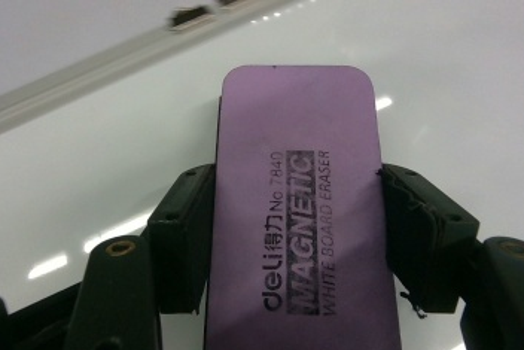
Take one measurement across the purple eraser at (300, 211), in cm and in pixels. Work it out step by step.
Actual size ≈ 4.5 cm
Edges: (215, 211), (383, 211)
Apparent size = 383 - 215 = 168 px
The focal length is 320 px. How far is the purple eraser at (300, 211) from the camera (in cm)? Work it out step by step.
Depth = focal length · actual size / apparent size = 320 · 4.5 / 168 = 8.6 cm
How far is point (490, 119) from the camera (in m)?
0.134
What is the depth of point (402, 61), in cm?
14.4
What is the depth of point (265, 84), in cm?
9.9
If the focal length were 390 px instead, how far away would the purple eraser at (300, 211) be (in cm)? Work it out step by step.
Depth = focal length · actual size / apparent size = 390 · 4.5 / 168 = 10.4 cm
